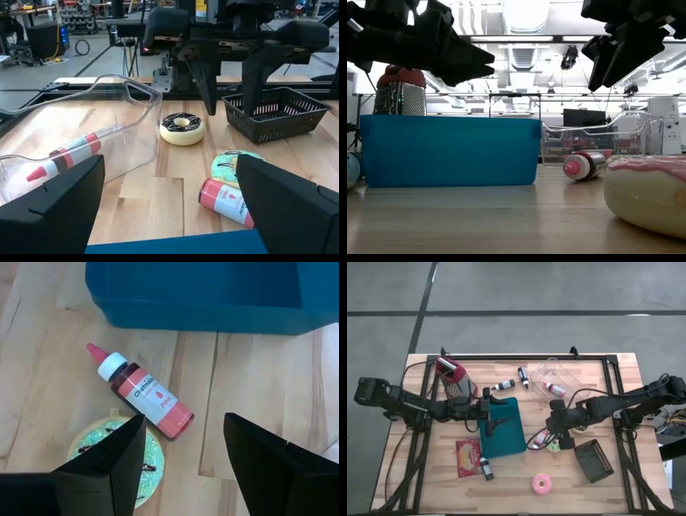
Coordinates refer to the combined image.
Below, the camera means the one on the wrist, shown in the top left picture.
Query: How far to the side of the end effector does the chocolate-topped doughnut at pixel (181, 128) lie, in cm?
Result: 4.5 centimeters right.
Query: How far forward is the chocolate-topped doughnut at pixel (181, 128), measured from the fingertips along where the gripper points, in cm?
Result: About 30.5 centimeters.
